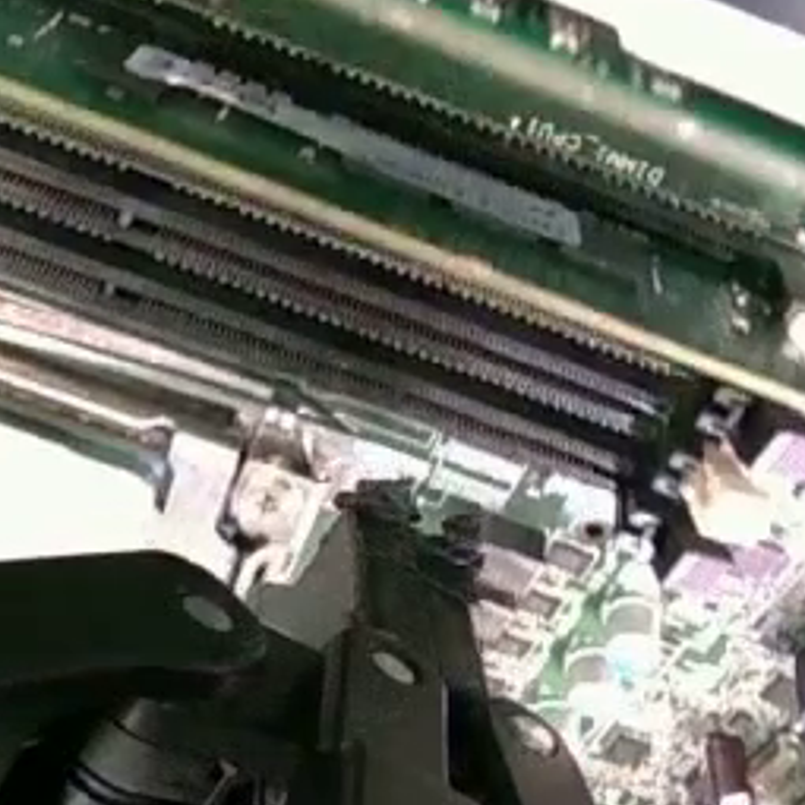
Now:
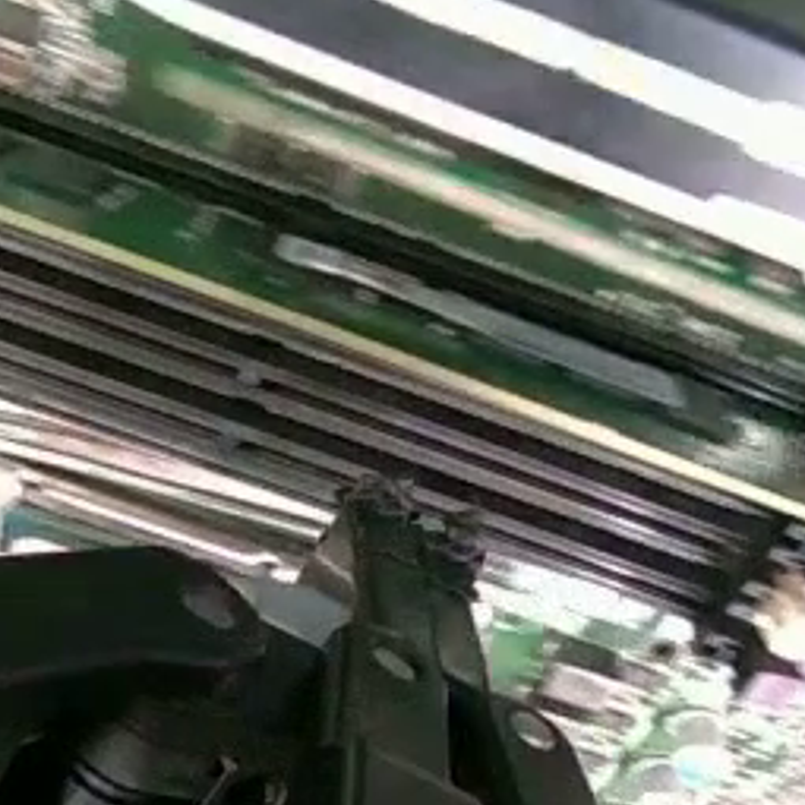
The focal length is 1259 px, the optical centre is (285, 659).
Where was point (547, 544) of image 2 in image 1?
[461, 410]
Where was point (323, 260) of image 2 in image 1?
[180, 73]
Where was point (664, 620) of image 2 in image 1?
[586, 494]
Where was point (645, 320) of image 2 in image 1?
[555, 151]
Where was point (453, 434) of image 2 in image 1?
[356, 285]
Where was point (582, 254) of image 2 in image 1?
[485, 72]
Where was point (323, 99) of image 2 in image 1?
out of view
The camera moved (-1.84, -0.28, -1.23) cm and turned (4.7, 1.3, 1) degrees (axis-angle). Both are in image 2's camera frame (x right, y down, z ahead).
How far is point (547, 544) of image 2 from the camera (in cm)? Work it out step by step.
Match in image 1: (461, 410)
Lens distortion: small
Without the rotation = (461, 410) rotated by (-4.7, -1.3, -1) degrees = (426, 514)
Parallax in x = 426 - 547 = -121 px
Pixels from centre = 426 - 285 = 141 px
Depth = (focal length * move right - pixels from centre * move ahead) / parallax = (1259 * (-1.84) - 141 * (-1.23)) / (-121) = (-2316.56 - (-173.43)) / (-121) = -2143.13 / (-121) = 17.7 cm
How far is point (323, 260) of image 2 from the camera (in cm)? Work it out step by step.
Match in image 1: (180, 73)
Lens distortion: small
Without the rotation = (180, 73) rotated by (-4.7, -1.3, -1) degrees = (146, 195)
Parallax in x = 146 - 323 = -177 px
Pixels from centre = 146 - 285 = -139 px
Depth = (focal length * move right - pixels from centre * move ahead) / parallax = (1259 * (-1.84) - (-139) * (-1.23)) / (-177) = (-2316.56 - 170.97) / (-177) = -2487.53 / (-177) = 14.1 cm
